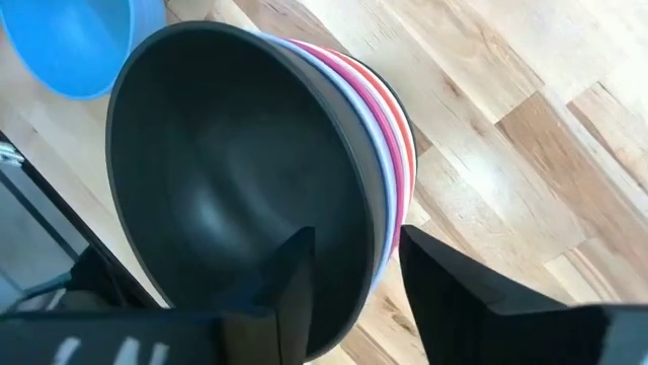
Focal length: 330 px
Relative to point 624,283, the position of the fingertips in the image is higher.
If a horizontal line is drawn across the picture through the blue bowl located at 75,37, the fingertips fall below it.
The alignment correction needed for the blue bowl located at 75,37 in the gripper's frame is 260 millimeters to the left and 78 millimeters up.
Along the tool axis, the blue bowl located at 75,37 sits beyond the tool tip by 249 millimeters.
